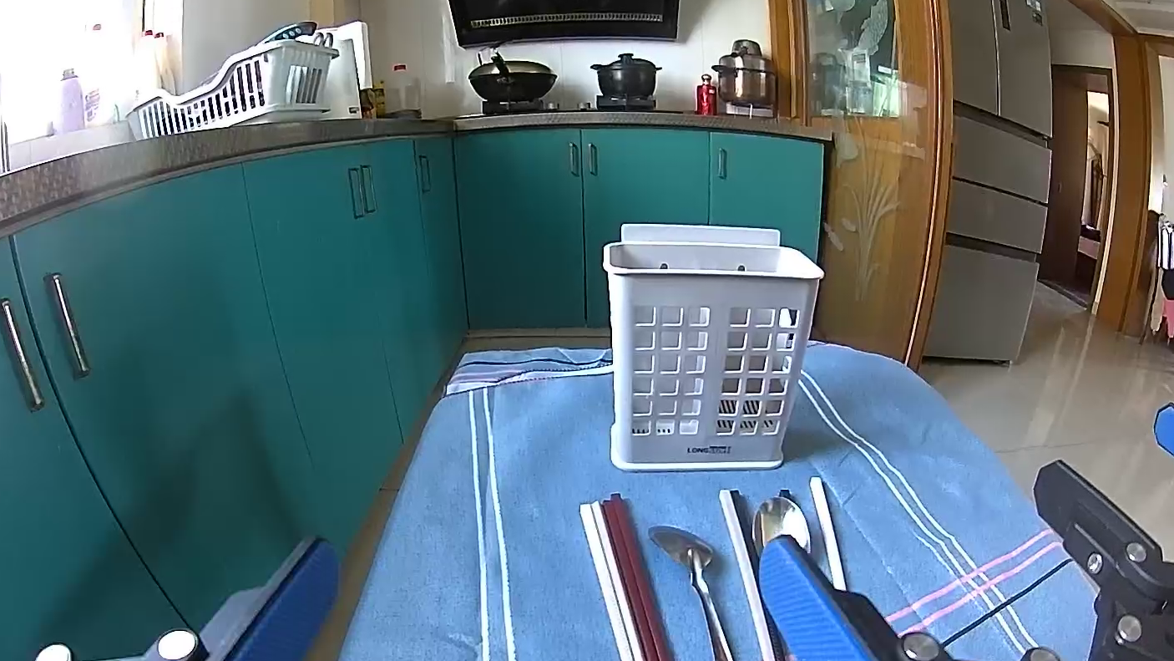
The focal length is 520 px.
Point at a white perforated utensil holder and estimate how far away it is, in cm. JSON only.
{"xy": [710, 363], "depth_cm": 33.8}
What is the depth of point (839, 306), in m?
1.51
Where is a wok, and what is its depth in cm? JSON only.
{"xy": [510, 81], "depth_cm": 151.0}
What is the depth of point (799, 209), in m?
1.53
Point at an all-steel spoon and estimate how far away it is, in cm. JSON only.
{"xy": [702, 614], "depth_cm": 26.6}
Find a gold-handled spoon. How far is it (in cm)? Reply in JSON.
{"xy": [781, 522], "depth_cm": 29.7}
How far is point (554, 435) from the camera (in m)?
0.43
